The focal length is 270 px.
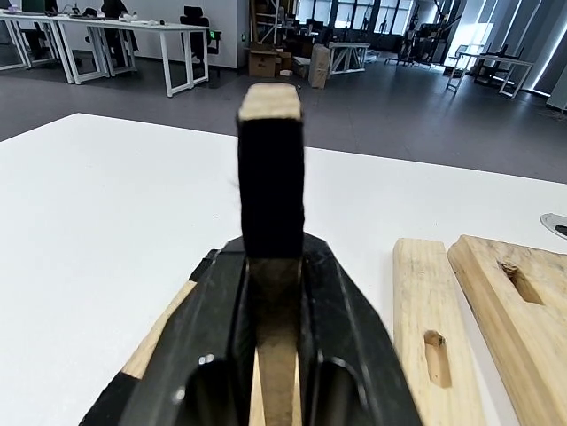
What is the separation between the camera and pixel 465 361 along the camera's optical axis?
0.135m

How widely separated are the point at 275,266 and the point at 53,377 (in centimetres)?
15.5

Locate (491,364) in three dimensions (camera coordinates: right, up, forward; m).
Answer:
(0.125, -0.082, 0.161)

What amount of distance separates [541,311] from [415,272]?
0.238ft

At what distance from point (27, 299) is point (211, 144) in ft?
0.906

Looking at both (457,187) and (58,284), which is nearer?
(58,284)

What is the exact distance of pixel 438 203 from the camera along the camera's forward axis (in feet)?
1.001

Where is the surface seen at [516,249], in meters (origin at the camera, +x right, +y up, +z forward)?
(0.177, -0.017, 0.204)

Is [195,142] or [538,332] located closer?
[538,332]

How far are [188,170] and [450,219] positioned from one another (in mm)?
298

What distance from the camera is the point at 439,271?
0.604 ft

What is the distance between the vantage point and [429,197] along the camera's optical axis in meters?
0.314

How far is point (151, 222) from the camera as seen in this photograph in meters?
0.242

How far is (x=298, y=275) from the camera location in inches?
2.56

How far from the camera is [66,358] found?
14.6 centimetres

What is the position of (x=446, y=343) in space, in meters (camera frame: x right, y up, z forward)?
(0.086, -0.061, 0.142)

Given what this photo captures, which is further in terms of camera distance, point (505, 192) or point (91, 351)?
point (505, 192)

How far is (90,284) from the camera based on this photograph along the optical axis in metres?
0.185

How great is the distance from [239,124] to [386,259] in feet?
0.659

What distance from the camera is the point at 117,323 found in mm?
165

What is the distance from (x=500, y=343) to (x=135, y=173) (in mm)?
356
